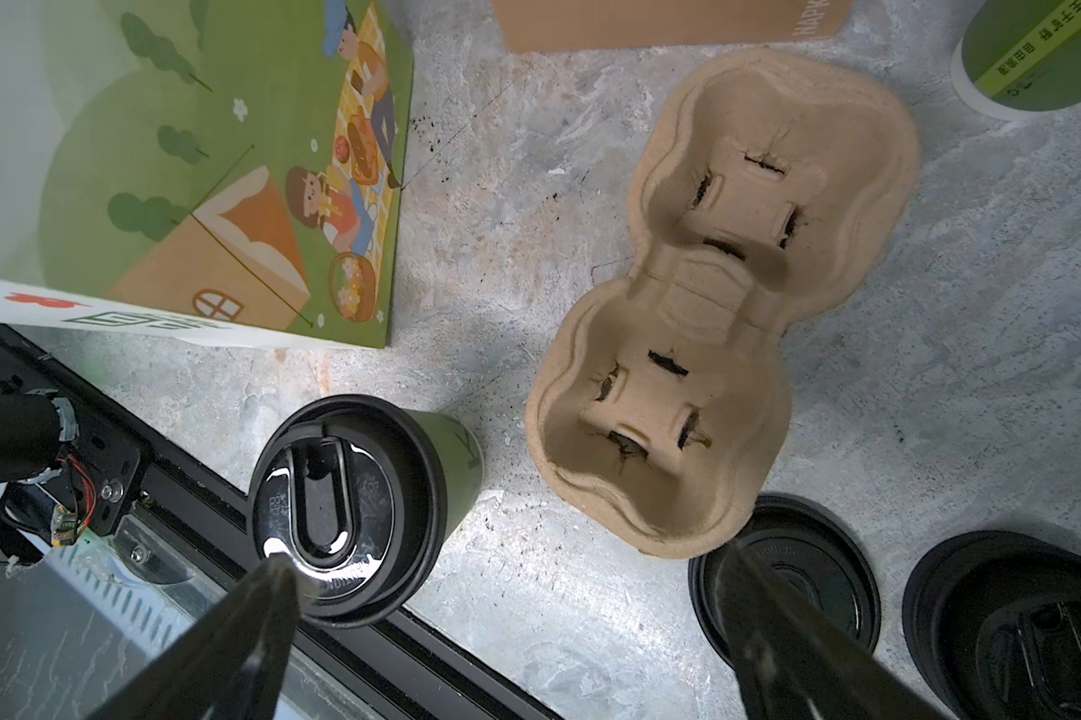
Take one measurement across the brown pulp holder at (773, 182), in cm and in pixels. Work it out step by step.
Actual size ≈ 21.2 cm
Opposite edges: (602, 523), (830, 65)
Size in pixels = √((830 - 602)² + (523 - 65)²) = 512 px
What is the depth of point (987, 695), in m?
0.199
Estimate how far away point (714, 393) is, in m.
0.236
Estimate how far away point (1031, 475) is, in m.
0.228
